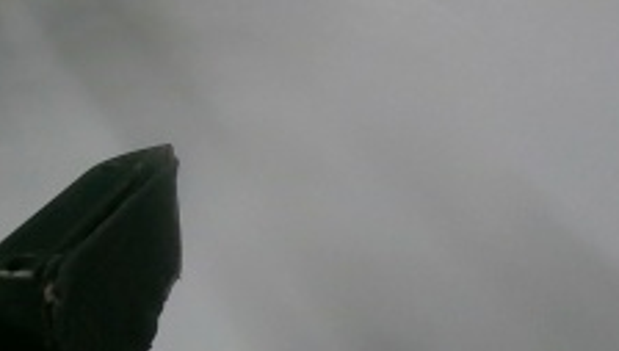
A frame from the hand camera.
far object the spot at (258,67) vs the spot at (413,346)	spot at (258,67)
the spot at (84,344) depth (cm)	7.0
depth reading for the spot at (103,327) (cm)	7.4
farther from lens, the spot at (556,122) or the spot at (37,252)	spot at (556,122)
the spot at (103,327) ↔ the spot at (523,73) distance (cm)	23.0
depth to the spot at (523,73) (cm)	26.0
